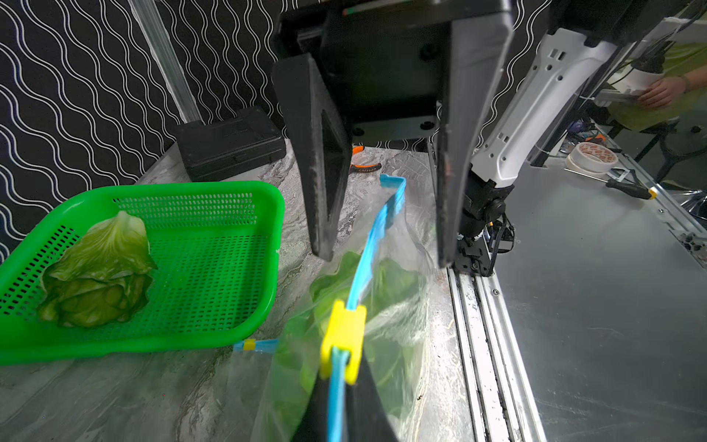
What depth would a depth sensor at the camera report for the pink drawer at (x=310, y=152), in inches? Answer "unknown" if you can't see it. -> unknown
